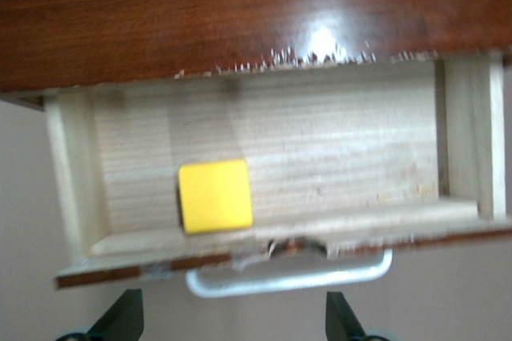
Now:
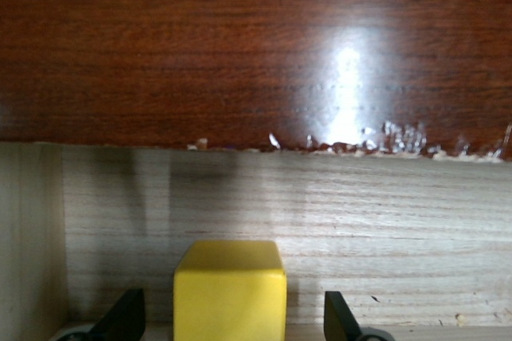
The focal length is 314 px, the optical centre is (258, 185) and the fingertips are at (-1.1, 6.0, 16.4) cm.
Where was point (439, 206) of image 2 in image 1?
[353, 121]
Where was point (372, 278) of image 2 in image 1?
[315, 178]
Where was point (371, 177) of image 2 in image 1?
[302, 107]
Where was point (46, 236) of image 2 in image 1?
[94, 171]
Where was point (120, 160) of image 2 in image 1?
[135, 117]
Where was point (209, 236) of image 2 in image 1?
[200, 162]
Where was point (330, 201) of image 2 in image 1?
[278, 127]
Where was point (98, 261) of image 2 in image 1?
[127, 189]
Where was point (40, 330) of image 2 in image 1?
[97, 229]
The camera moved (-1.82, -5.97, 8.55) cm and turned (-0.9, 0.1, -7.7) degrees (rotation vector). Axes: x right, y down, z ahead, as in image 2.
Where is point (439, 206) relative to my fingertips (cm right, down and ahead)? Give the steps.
Same point in image 1: (353, 121)
Lens distortion: small
Without the rotation = (353, 121) rotated by (0.9, -0.1, 7.7) degrees = (361, 129)
Shift in x = 361 − 439 = -78 px
Pixels from centre = 361 − 258 = 103 px
Depth = (focal length × move right − pixels from centre × move ahead) ÷ shift = (314 × (-1.82) − 103 × 8.55) ÷ (-78) = (-571.48 − 880.65) ÷ (-78) = -1452.13 ÷ (-78) = 18.6 cm
Right of the camera ≈ 10.9 cm
Down from the camera ≈ 1.3 cm
From the fingertips = (right, down, depth) − fingertips = (10.9, 1.3, 18.6) − (-1.1, 6.0, 16.4) = (12.0, -4.7, 2.2) cm
Would the fingertips close on that exact spot? no
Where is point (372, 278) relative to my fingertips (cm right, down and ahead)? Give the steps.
Same point in image 1: (315, 178)
Lens distortion: small
Without the rotation = (315, 178) rotated by (0.9, -0.1, 7.7) degrees = (315, 181)
Shift in y = 181 − 278 = -97 px
Pixels from centre = 181 − 185 = -4 px
Depth = (focal length × move down − pixels from centre × move ahead) ÷ shift = (314 × (-5.97) − (-4) × 8.55) ÷ (-97) = (-1874.58 − (-34.2)) ÷ (-97) = -1840.38 ÷ (-97) = 19.0 cm
Right of the camera = (x − centre x) × depth ÷ focal length = (372 − 258) × 19.0 ÷ 314 = 6.9 cm
Down from the camera = (y − centre y) × depth ÷ focal length = (278 − 185) × 19.0 ÷ 314 = 5.6 cm
From the fingertips = (right, down, depth) − fingertips = (6.9, 5.6, 19.0) − (-1.1, 6.0, 16.4) = (8.0, -0.4, 2.6) cm
Would the fingertips close on that exact spot? no
